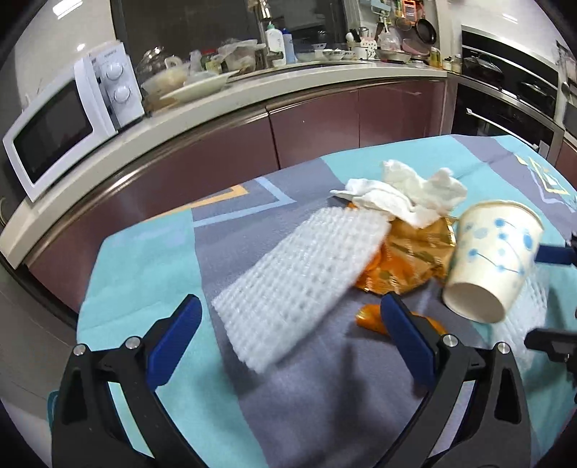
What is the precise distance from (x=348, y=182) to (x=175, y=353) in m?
0.207

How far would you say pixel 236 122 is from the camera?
1.410 feet

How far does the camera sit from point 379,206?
0.162 metres

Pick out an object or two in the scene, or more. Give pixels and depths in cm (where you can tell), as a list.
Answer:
- white foam net sleeve [303, 277]
- kitchen counter [288, 82]: 44.1 cm
- white microwave [68, 119]

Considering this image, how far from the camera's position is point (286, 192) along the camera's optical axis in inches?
9.42

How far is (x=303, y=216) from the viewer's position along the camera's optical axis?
212mm

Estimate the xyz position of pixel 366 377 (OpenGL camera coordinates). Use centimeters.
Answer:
(4.7, -8.9, -11.0)

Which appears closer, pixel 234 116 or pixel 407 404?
pixel 407 404

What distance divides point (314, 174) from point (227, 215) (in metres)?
0.110

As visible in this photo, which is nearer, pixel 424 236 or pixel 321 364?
pixel 321 364

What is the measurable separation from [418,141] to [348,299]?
28.2 centimetres

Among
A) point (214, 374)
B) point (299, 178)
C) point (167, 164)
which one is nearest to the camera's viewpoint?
point (214, 374)

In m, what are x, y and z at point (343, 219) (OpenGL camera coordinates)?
(0.036, 0.009, -0.146)

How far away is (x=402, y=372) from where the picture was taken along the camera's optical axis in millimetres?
106

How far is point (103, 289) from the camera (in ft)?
0.584

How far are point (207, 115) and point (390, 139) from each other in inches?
30.52

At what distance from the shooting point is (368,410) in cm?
9.4

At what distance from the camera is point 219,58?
70.0cm
